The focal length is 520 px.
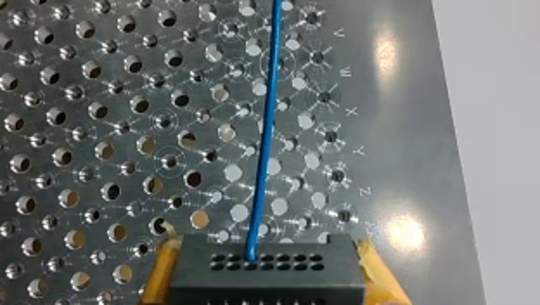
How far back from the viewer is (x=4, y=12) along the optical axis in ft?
0.841

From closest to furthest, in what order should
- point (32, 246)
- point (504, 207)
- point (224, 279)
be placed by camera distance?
point (224, 279) → point (32, 246) → point (504, 207)

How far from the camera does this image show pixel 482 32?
278 millimetres

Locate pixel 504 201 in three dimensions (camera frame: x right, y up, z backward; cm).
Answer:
(12.2, -2.6, -27.4)

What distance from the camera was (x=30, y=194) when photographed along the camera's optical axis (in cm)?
24.7

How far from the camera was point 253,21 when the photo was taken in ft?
0.867

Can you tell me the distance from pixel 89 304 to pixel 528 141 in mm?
236

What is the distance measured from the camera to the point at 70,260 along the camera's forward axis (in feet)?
0.801

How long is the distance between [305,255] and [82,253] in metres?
0.165

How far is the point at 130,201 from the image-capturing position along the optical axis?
0.818 feet

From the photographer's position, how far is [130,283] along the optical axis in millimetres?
245

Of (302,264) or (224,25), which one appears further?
(224,25)

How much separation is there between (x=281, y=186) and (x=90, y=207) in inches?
3.64

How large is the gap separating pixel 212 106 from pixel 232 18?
45 millimetres

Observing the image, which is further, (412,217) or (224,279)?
(412,217)

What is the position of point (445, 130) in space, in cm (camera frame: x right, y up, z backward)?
(8.8, 1.1, -26.5)

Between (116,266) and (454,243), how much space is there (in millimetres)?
165

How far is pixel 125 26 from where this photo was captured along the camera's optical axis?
262mm

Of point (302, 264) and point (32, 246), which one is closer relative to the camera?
point (302, 264)

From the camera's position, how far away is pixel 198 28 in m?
0.262

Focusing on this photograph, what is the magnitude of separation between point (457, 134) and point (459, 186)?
0.028m

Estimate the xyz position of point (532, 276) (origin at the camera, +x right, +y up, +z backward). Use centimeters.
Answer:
(13.7, -6.5, -27.4)

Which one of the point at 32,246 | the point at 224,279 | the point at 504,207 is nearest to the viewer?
the point at 224,279
